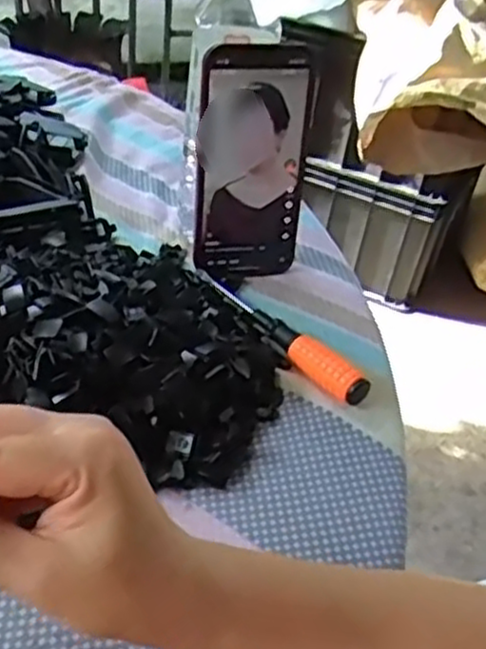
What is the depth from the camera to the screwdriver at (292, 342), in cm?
49.0
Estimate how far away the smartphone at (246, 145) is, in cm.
51.8
